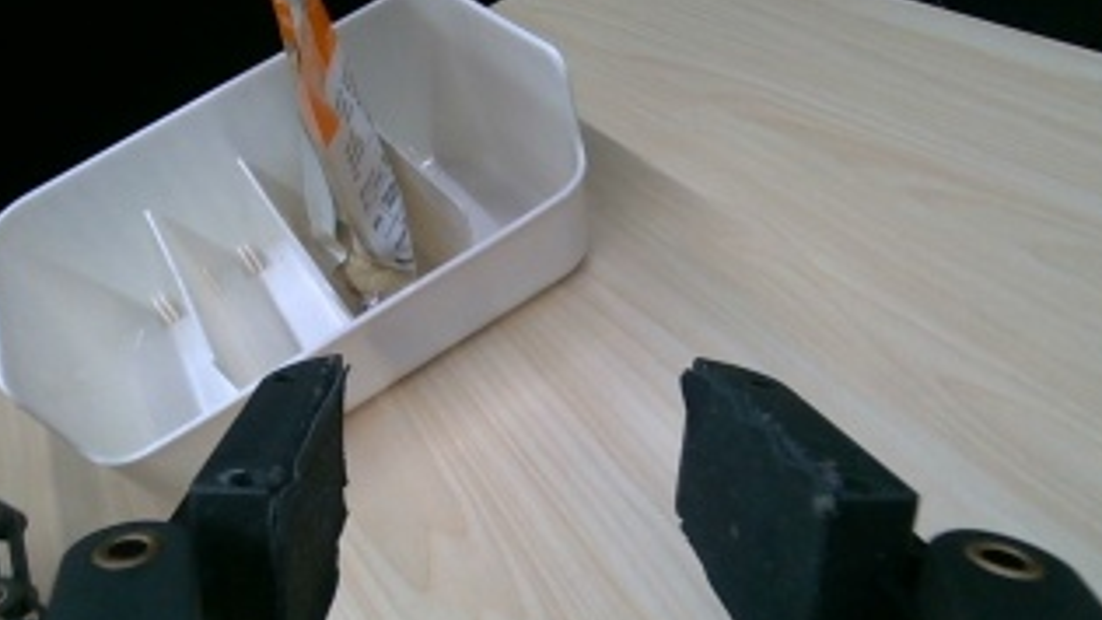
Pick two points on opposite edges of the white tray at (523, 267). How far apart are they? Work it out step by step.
Physical size ≈ 23.1 cm
Opposite edges: (12, 400), (568, 90)
Size in the image = sqrt((568 - 12)^2 + (400 - 90)^2) = 637 px
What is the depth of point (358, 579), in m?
0.273
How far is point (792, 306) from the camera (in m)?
0.290
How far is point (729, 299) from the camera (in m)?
0.301
